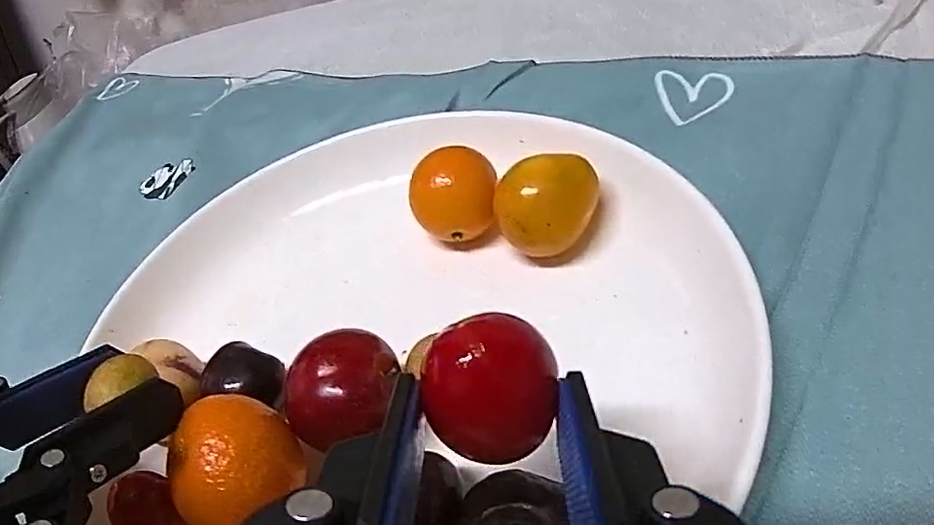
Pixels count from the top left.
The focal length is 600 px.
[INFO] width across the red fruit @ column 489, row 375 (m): 0.027
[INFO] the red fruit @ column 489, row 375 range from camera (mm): 112
